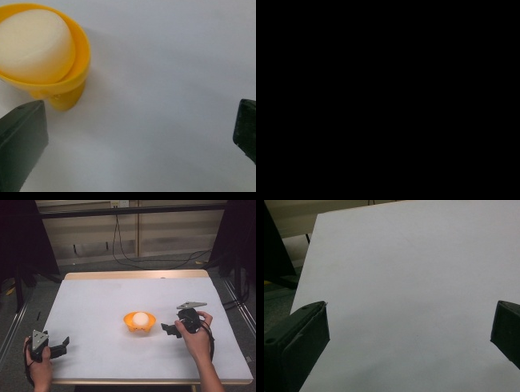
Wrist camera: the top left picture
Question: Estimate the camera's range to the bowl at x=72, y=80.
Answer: 14.4 cm.

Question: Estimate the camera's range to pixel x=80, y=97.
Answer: 18.9 cm.

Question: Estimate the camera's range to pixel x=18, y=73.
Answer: 14.0 cm.

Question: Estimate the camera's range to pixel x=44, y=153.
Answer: 16.5 cm.

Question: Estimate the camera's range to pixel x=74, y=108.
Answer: 18.4 cm.

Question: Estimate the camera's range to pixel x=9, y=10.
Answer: 18.2 cm.

